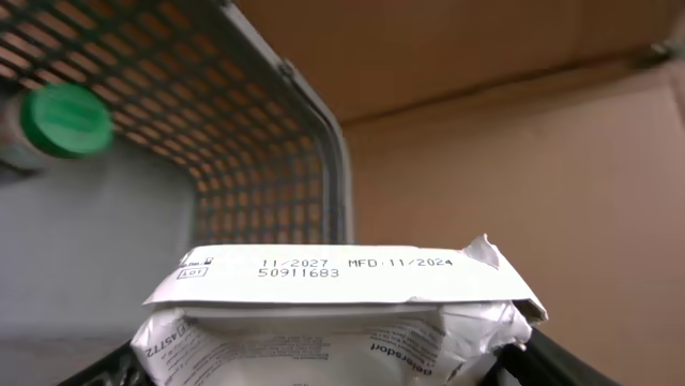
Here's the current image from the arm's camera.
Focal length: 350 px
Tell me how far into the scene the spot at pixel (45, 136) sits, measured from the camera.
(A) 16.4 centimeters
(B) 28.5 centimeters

(B)

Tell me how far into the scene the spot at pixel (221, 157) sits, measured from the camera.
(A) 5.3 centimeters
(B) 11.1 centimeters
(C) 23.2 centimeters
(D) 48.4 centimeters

(D)

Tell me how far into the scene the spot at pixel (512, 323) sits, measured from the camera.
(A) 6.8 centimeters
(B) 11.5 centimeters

(A)

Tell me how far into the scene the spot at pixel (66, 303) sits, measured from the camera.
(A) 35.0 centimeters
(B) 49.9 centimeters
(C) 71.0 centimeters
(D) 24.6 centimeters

(A)

